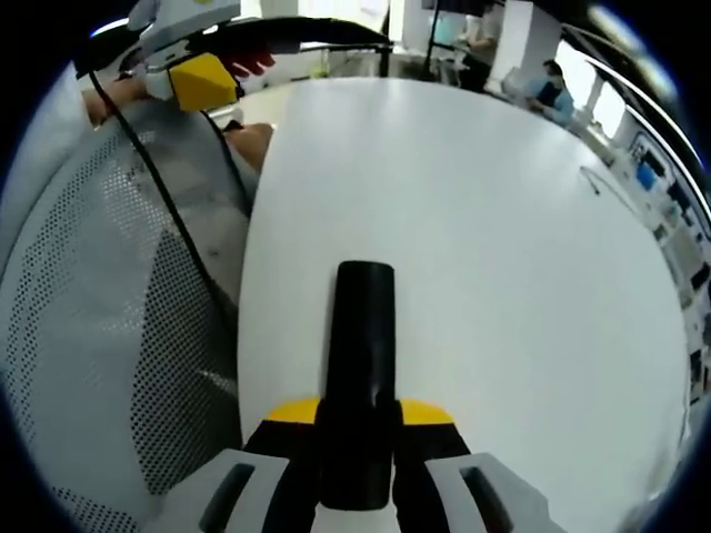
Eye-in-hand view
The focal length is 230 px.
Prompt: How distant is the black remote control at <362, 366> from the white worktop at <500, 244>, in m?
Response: Estimated: 0.164m.

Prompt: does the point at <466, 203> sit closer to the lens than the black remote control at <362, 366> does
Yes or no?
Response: No

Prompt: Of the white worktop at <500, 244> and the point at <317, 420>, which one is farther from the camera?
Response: The white worktop at <500, 244>.

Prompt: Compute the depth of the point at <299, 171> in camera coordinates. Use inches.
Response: Looks like 8.6in.

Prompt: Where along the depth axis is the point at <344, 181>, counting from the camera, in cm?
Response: I'd say 21.1cm.

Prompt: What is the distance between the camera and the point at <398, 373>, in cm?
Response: It's roughly 13.3cm from the lens.

